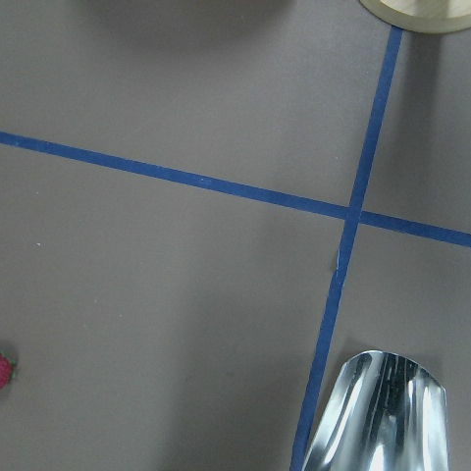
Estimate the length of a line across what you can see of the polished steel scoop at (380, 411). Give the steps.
Actual size ~ 8.2 cm
Endpoints: (325, 411), (445, 411)
Apparent size = 445 - 325 = 120 px
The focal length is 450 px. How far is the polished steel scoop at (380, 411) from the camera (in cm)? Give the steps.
Distance = focal length * actual size / apparent size = 450 * 8.2 / 120 = 30.7 cm
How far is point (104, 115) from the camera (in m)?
0.38
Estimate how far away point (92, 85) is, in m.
0.38
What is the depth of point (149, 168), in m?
0.37
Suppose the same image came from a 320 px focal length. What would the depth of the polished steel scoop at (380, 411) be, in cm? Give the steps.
Distance = focal length * actual size / apparent size = 320 * 8.2 / 120 = 21.9 cm
